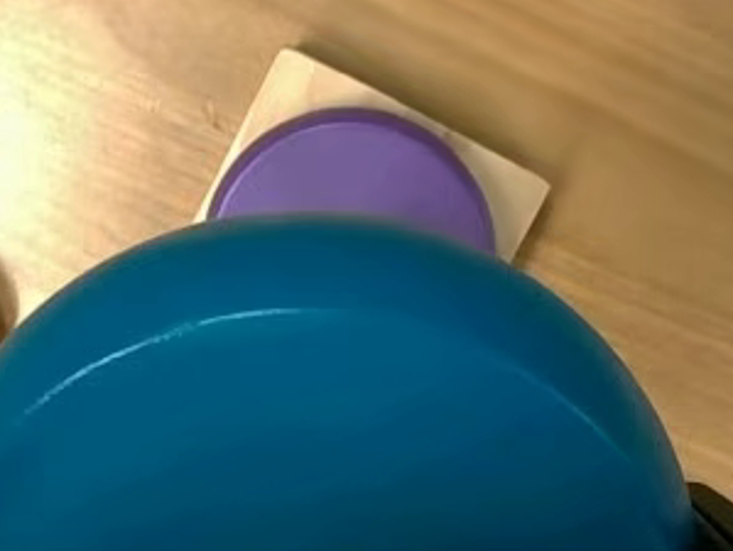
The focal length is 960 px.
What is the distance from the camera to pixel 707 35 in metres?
0.275

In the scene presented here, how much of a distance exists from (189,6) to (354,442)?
0.227m

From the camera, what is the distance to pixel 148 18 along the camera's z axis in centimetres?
27.3

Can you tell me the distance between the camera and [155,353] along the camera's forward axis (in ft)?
0.221

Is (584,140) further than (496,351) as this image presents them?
Yes

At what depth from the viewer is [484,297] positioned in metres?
0.073

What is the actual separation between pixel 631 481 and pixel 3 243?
253 mm

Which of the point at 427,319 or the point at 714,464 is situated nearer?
the point at 427,319

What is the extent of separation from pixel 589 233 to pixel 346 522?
0.747 feet

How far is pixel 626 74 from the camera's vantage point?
277mm

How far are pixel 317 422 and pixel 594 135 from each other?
22.9cm

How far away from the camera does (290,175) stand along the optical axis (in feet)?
0.796

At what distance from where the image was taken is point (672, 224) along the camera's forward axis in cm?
28.7

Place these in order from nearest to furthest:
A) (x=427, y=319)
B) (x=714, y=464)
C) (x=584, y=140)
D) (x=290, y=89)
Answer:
(x=427, y=319) → (x=290, y=89) → (x=584, y=140) → (x=714, y=464)

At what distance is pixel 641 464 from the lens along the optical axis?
7.5 centimetres

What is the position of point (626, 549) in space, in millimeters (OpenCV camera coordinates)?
(20, 21, 76)

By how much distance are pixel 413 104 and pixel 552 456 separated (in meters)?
0.216

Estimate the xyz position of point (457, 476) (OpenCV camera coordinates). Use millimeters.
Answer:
(7, 15, 72)

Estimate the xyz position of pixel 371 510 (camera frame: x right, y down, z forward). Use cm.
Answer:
(0.0, 1.7, 7.2)

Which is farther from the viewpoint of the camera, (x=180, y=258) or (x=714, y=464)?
(x=714, y=464)

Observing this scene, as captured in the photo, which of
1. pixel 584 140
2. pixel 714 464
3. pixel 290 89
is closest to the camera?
pixel 290 89

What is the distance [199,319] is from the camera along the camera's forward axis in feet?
0.220
